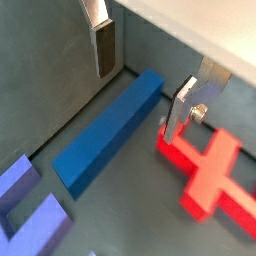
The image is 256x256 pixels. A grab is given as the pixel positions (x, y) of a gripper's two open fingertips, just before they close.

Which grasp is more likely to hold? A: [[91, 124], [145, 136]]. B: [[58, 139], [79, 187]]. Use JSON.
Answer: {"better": "A", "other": "finger_hits_object"}

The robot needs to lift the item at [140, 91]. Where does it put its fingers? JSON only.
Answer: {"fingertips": [[108, 103], [137, 150]]}

